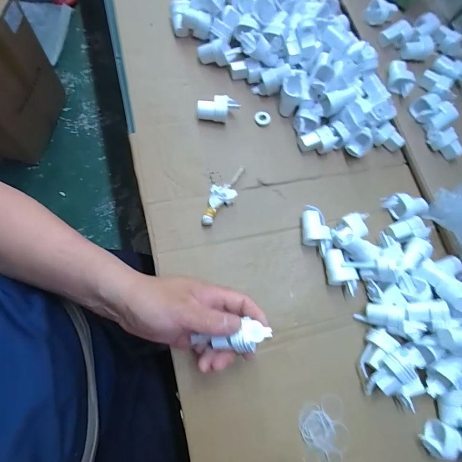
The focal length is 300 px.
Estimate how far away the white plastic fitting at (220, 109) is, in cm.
43.7
